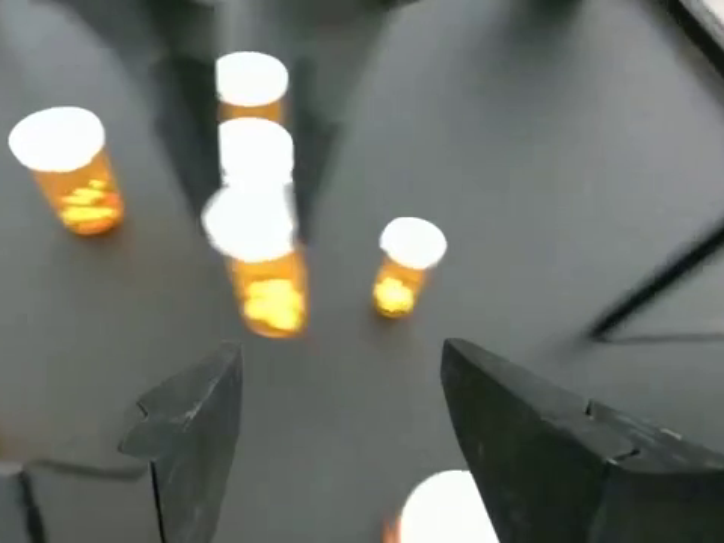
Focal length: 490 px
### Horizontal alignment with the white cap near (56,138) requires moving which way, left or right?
left

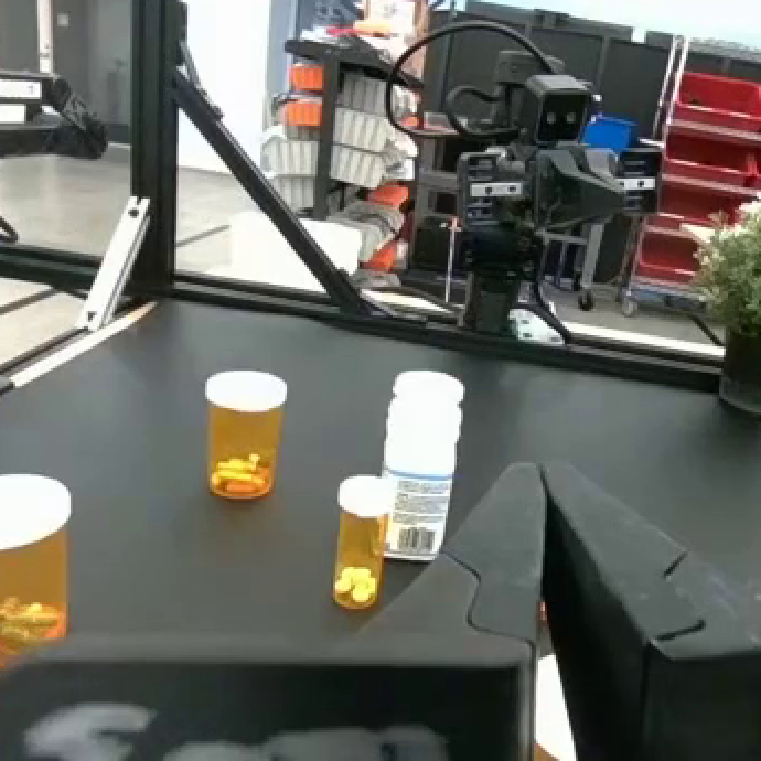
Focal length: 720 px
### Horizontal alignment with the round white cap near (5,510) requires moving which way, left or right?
left

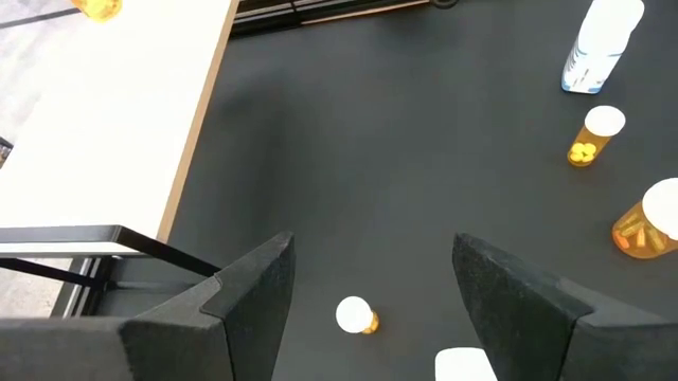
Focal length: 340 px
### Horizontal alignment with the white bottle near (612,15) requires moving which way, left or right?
right

